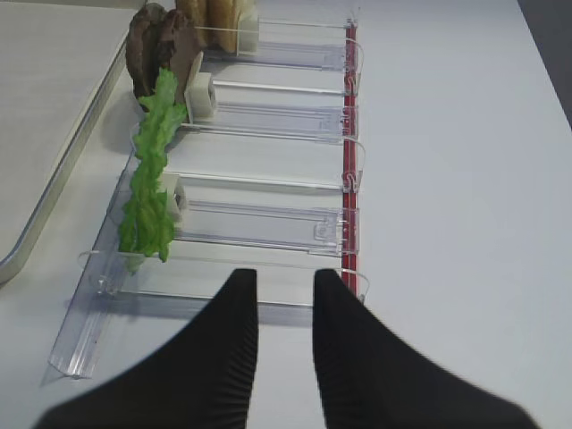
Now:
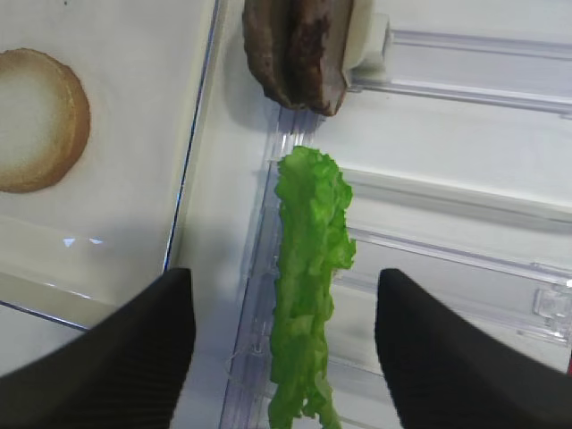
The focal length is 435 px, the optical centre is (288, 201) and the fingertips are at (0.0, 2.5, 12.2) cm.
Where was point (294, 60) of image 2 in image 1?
[155, 59]
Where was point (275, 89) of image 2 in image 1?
[141, 79]
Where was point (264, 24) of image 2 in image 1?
[138, 38]
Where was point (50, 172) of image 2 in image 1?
out of view
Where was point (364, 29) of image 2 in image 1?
[194, 76]
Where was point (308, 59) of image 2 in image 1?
[163, 57]
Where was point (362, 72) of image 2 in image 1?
[198, 117]
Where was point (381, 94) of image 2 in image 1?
[211, 134]
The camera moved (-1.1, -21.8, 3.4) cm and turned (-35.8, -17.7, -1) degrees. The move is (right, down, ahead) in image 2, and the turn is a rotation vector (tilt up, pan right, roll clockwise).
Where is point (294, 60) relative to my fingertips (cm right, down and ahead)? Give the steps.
Same point in image 1: (155, 59)
Lens distortion: small
With the camera's turn undone = (155, 59) rotated by (35.8, 17.7, 1) degrees = (270, -370)
Parallax in y = -370 - 60 = -430 px
Pixels from centre = -370 - 201 = -571 px
Depth = (focal length × move down - pixels from centre × move ahead) / parallax = (435 × (-21.8) - (-571) × 3.4) / (-430) = (-9483 - (-1941.4)) / (-430) = -7541.6 / (-430) = 17.5 cm
Right of the camera = (x - centre x) × depth / focal length = (294 - 288) × 17.5 / 435 = 0.2 cm
Down from the camera = (y - centre y) × depth / focal length = (60 - 201) × 17.5 / 435 = -5.7 cm
From the fingertips = (right, down, depth) - fingertips = (0.2, -5.7, 17.5) - (0.0, 2.5, 12.2) = (0.2, -8.2, 5.3) cm
Between the fingers? no
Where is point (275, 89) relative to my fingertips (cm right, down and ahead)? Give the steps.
Same point in image 1: (141, 79)
Lens distortion: small
With the camera's turn undone = (141, 79) rotated by (35.8, 17.7, 1) degrees = (254, -320)
Parallax in y = -320 - 89 = -409 px
Pixels from centre = -320 - 201 = -521 px
Depth = (focal length × move down - pixels from centre × move ahead) / parallax = (435 × (-21.8) - (-521) × 3.4) / (-409) = (-9483 - (-1771.4)) / (-409) = -7711.6 / (-409) = 18.9 cm
Right of the camera = (x - centre x) × depth / focal length = (275 - 288) × 18.9 / 435 = -0.6 cm
Down from the camera = (y - centre y) × depth / focal length = (89 - 201) × 18.9 / 435 = -4.9 cm
From the fingertips = (right, down, depth) - fingertips = (-0.6, -4.9, 18.9) - (0.0, 2.5, 12.2) = (-0.6, -7.4, 6.7) cm
Between the fingers? no
